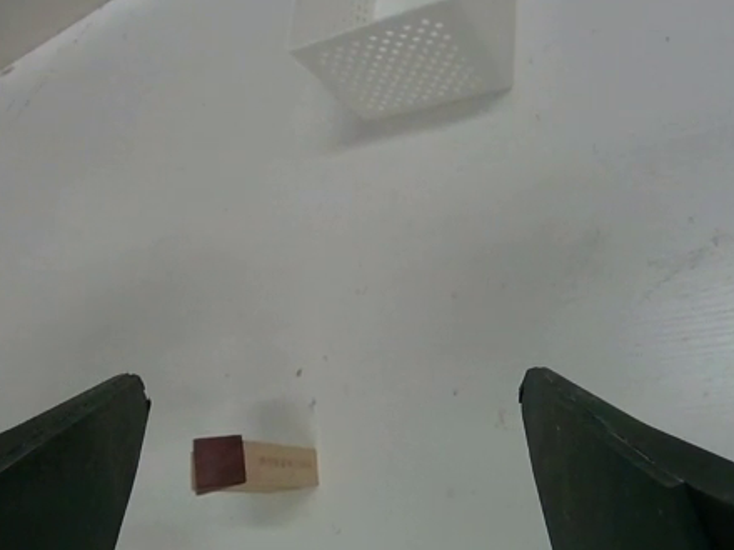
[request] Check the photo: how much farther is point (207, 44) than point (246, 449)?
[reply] roughly 26.1 cm
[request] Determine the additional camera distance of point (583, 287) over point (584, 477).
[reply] roughly 28.0 cm
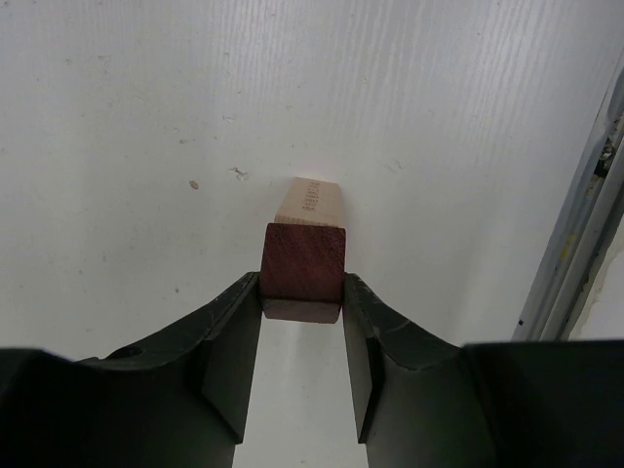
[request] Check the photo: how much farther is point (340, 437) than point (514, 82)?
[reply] roughly 8.7 cm
